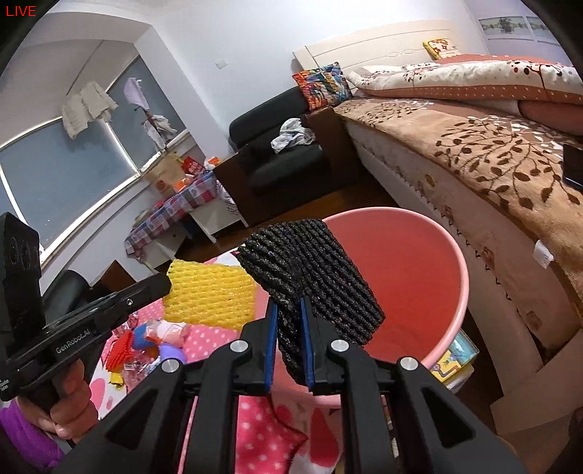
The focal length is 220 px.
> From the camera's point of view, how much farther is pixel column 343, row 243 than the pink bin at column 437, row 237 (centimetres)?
10.6 centimeters, approximately.
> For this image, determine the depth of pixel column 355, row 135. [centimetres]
Around 111.6 centimeters.
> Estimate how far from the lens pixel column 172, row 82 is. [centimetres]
Pixel column 172, row 82 sits about 147.1 centimeters away.
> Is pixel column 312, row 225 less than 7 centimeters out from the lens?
no
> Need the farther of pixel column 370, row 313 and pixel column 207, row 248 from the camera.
Pixel column 207, row 248 is further.
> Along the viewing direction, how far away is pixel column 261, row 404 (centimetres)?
It's about 18.1 centimeters away.
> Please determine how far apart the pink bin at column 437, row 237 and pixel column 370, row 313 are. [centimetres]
About 12.0 centimeters apart.
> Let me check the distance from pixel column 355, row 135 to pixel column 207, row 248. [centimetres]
Best guess: 146.6 centimeters.
